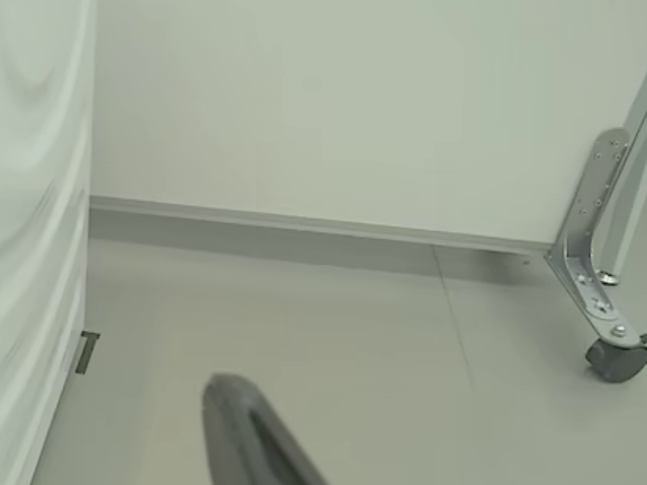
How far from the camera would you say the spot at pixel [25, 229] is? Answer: roughly 20.7 inches
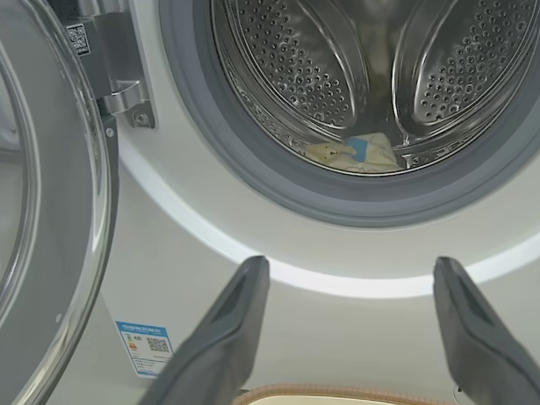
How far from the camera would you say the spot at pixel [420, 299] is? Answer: roughly 16.8 inches
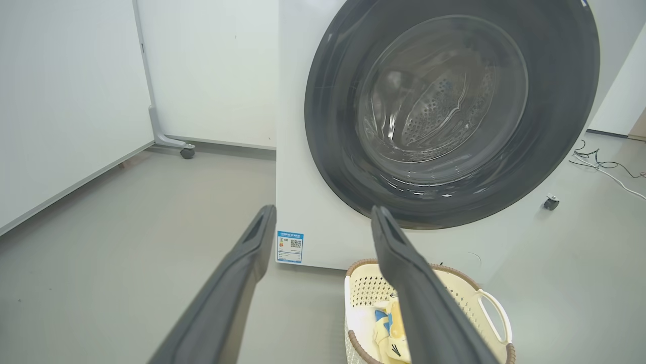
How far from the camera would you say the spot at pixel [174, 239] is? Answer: roughly 29.0 inches
